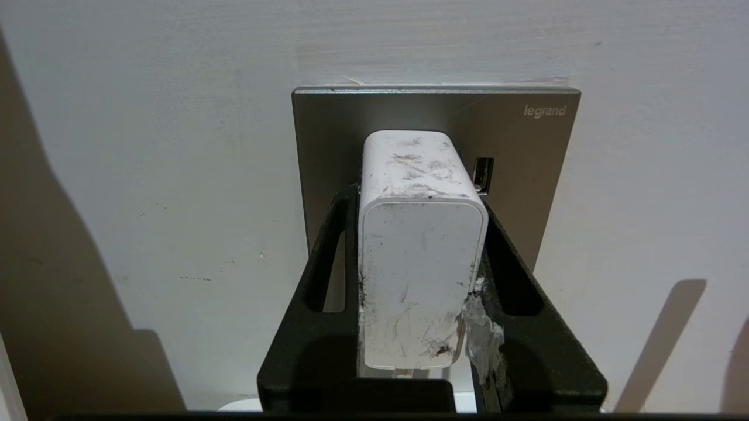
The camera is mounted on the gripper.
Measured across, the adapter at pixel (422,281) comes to 30mm.
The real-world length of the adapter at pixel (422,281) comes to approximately 72mm.
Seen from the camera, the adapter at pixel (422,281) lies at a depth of 98mm.
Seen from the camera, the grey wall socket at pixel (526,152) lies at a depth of 124mm.
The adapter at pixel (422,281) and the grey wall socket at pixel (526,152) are 59mm apart.
